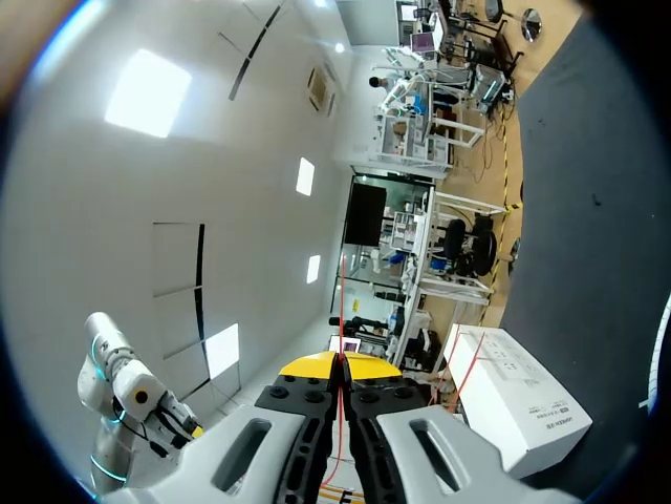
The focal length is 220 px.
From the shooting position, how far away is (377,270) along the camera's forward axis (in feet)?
10.860

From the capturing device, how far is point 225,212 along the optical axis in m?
2.013

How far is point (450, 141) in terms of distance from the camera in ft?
8.423

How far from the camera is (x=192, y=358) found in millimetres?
1729

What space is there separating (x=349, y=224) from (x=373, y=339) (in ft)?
6.032

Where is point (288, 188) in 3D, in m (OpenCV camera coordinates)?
(-0.788, -1.032, 3.170)

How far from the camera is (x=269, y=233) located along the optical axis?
295.3 centimetres

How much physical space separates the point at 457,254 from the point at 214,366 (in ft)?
9.126

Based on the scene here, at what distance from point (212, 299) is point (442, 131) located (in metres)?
4.815

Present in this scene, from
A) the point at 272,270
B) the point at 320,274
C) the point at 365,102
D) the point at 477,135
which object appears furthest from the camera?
the point at 320,274

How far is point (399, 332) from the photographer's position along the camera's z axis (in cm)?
187.1

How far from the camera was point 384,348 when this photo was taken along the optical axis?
308.9 centimetres

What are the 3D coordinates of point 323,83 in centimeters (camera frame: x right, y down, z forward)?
(-32.7, -322.1, 318.2)

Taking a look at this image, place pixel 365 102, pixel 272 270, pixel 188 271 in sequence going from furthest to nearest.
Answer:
pixel 365 102
pixel 272 270
pixel 188 271

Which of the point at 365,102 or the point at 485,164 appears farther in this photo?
the point at 365,102

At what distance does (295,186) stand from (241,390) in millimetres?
3280

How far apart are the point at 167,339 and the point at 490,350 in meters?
2.188

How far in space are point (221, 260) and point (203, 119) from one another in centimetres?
143.6

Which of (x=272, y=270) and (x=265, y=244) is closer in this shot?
(x=265, y=244)

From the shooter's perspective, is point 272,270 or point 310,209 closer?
point 272,270

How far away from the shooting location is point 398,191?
18.908 feet

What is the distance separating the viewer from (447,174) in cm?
408.0

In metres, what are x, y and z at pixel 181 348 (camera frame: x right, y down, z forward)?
(-1.531, 0.876, 1.589)
